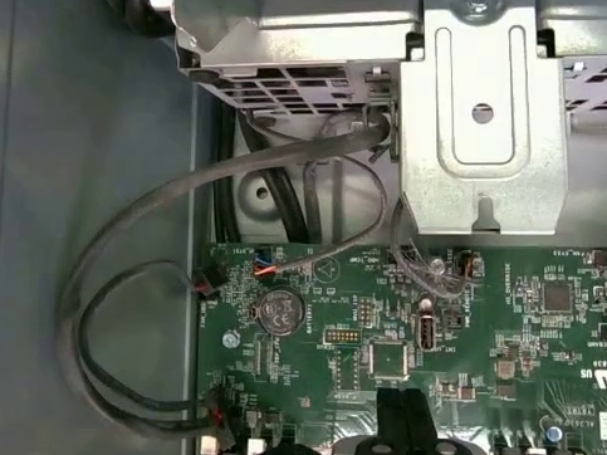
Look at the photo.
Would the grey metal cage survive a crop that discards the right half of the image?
no
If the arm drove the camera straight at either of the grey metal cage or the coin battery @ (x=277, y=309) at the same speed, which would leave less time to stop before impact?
the grey metal cage
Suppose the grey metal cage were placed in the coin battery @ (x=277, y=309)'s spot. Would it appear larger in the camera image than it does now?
no
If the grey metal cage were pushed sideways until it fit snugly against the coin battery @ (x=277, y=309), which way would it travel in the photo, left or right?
left
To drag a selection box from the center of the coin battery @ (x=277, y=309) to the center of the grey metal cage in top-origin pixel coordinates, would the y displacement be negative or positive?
negative
